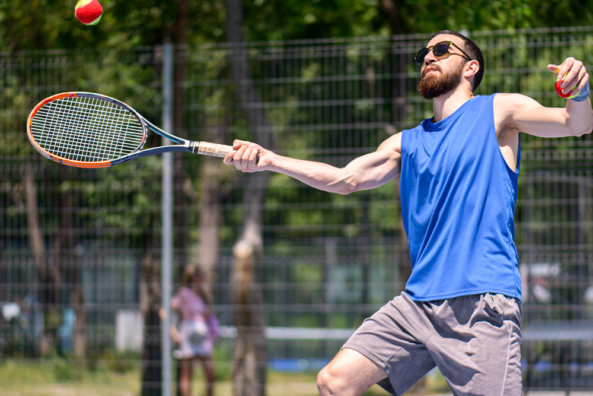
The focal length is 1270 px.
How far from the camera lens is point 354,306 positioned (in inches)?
513

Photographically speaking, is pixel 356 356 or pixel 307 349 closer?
pixel 356 356

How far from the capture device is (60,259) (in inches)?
474

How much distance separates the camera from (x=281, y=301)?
55.0ft

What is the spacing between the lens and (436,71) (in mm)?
5789

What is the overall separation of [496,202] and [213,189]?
1375cm

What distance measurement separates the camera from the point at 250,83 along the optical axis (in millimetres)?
12023

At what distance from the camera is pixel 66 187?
1349 centimetres

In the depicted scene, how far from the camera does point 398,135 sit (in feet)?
20.0

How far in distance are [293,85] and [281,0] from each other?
5.83ft

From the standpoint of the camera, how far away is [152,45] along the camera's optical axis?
15.1 meters

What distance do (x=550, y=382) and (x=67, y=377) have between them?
4774 mm

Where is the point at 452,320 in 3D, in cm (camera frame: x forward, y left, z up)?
(521, -64, -50)

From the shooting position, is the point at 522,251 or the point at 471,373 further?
the point at 522,251

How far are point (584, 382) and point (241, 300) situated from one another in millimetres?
3385

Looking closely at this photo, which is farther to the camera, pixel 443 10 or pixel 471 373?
pixel 443 10

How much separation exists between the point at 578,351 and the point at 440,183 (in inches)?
297

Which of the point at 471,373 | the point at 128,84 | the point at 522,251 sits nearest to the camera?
the point at 471,373

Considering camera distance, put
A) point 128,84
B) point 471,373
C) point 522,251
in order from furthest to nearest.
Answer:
point 128,84
point 522,251
point 471,373

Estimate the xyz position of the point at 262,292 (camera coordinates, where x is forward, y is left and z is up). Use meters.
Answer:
(15.34, 0.40, -1.14)

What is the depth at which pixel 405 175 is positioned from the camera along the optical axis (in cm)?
579

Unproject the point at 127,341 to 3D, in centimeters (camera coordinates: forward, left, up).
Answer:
(1302, 173, -146)

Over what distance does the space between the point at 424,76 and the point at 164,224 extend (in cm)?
554
